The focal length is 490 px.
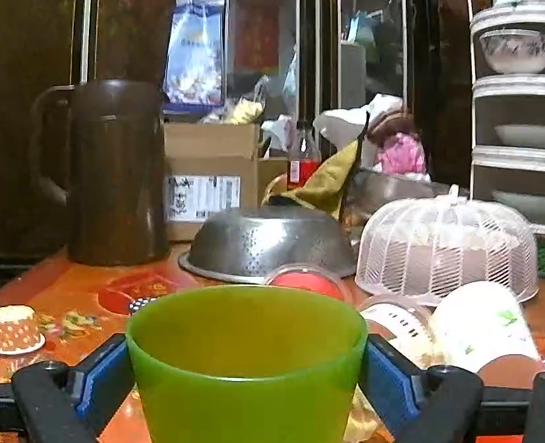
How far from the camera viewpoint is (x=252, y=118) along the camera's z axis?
85.4cm

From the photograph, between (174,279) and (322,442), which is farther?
(174,279)

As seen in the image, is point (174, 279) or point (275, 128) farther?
point (275, 128)

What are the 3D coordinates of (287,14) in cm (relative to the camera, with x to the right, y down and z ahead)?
(4.7, -57.4, 127.9)

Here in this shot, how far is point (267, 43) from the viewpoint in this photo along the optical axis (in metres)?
1.279

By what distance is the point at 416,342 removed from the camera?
252 millimetres

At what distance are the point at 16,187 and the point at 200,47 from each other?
0.626 meters

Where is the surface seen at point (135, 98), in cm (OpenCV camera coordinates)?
(-19.0, -17.2, 65.2)

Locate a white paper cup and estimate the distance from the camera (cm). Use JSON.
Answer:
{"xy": [484, 334], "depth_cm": 27.1}

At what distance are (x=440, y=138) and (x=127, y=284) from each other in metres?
1.094

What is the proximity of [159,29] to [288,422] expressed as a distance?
1283 mm

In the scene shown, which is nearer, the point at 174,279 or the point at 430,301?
the point at 430,301

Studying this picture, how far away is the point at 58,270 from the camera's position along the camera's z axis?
616mm

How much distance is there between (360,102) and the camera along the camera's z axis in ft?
4.437

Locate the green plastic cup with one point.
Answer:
(245, 380)

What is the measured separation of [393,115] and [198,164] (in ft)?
1.124

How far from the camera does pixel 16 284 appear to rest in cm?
53.9

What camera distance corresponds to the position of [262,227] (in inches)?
24.48

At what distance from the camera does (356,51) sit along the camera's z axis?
4.346 feet
